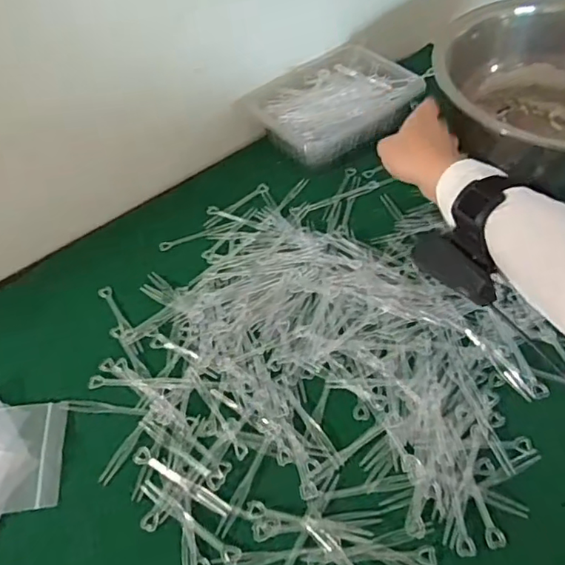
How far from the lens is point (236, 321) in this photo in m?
0.50

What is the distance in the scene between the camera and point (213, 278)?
53.3 centimetres

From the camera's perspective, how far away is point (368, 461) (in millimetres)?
423

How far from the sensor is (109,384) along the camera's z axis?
475 millimetres

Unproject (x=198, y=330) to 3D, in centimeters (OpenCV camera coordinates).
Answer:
(-7.3, 4.1, 49.6)

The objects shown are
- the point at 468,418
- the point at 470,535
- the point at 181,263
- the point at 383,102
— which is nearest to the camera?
the point at 470,535

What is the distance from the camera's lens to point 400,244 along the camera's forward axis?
0.55 m

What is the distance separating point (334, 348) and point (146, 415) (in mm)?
161

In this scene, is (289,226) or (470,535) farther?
(289,226)

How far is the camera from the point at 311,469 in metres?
0.42

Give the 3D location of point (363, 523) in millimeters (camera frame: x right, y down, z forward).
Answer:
(55, 164, 398)

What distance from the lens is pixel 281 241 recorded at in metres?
0.56

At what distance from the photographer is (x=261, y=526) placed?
40.0 centimetres

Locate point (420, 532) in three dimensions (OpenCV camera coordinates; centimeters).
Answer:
(9.2, 16.7, 39.1)

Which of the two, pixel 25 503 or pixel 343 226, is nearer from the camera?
pixel 25 503

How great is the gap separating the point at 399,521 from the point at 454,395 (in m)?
0.10

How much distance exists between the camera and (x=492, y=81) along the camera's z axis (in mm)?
622

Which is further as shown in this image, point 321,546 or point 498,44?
point 498,44

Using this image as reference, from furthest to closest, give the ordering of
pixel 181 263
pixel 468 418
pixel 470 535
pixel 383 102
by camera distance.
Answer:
1. pixel 383 102
2. pixel 181 263
3. pixel 468 418
4. pixel 470 535

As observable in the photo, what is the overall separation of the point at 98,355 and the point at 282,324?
0.16 metres

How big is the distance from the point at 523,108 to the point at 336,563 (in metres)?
0.54

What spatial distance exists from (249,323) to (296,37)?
2.242 feet

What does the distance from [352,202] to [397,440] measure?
0.26 metres
